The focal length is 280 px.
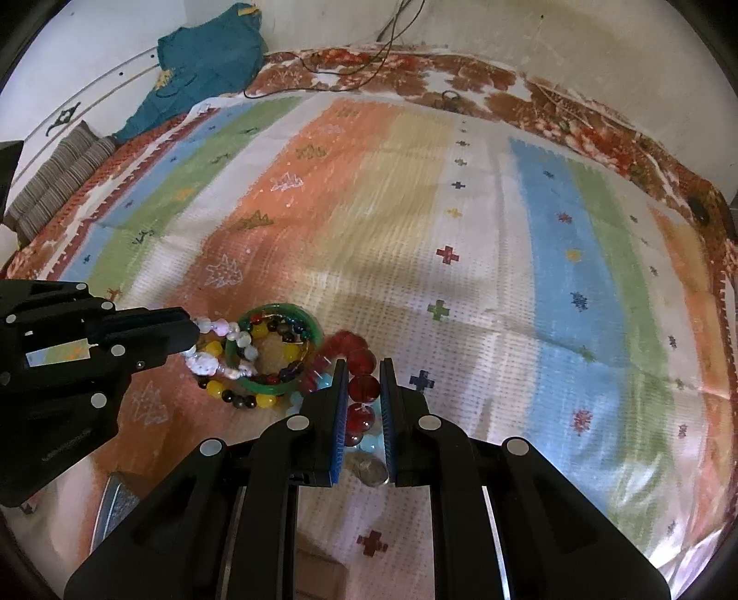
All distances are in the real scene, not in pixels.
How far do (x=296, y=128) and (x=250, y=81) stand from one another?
0.409 m

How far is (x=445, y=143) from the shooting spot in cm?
35.2

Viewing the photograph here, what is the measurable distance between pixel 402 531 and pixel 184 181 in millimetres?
460

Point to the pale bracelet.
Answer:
[214,362]

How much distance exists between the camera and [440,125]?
38.7cm

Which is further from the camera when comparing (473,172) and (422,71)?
(422,71)

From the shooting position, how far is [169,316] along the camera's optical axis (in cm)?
11.9

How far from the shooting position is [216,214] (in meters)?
0.272

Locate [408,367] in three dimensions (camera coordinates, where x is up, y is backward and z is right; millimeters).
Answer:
(-44, -189, 28)

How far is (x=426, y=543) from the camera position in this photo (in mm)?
125

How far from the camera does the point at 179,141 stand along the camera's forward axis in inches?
15.94

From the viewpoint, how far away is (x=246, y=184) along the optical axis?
0.297 meters

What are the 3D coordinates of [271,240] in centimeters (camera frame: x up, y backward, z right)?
(5.8, -25.2, -9.1)

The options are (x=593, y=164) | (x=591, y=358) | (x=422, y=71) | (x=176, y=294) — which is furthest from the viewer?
(x=422, y=71)

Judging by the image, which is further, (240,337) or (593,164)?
(593,164)

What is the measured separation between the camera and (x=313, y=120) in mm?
383

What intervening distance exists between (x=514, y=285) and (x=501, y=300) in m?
0.024

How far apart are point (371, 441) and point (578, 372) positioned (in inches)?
6.90
